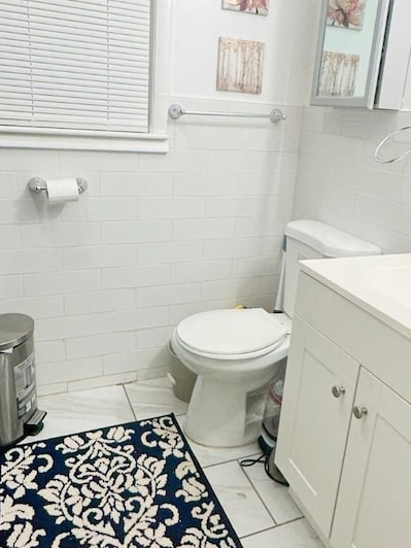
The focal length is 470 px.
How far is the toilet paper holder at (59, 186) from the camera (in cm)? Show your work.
Edge pixels: (27, 186), (87, 187)
Real span: about 22.9 cm
Apparent span = sqrt((87 - 27)^2 + (187 - 186)^2) = 60 px
Depth = focal length * real span / apparent span = 470 * 22.9 / 60 = 179.4 cm
